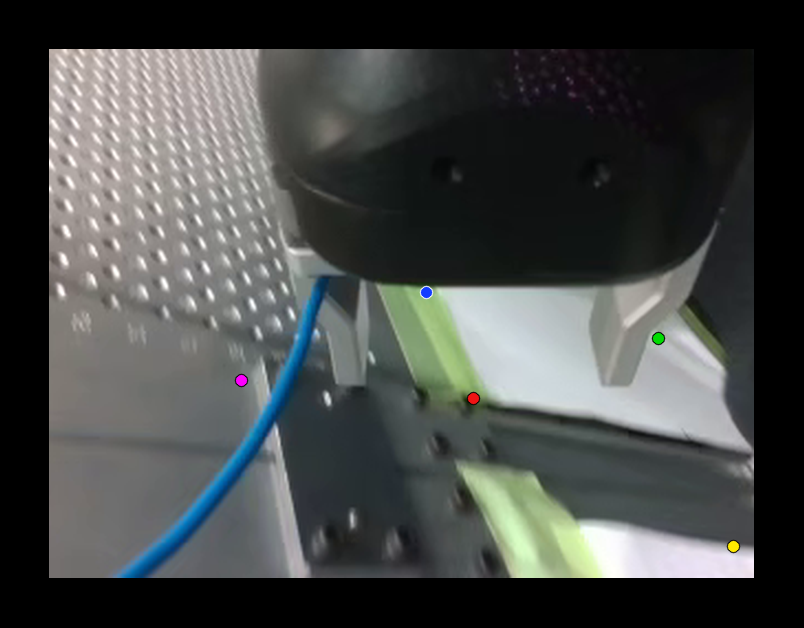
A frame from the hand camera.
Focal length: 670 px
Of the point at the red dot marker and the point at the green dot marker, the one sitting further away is the point at the green dot marker.
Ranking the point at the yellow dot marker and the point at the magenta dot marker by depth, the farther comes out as the point at the yellow dot marker.
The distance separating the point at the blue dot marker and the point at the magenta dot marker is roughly 0.173 m.
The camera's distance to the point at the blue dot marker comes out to 0.425 m.
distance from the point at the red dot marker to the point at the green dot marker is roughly 0.338 m
